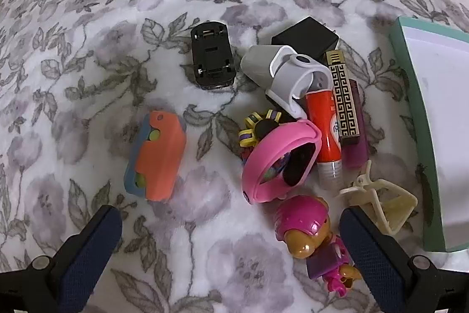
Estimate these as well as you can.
To push the orange car near (157, 156) away from the red tube near (324, 139), which side of the orange car near (157, 156) does my hand go on, left or right, from the camera's view?

right

The red tube near (324, 139) would fall on which page of a book spread, left or right, if the image is printed mirrored?

left

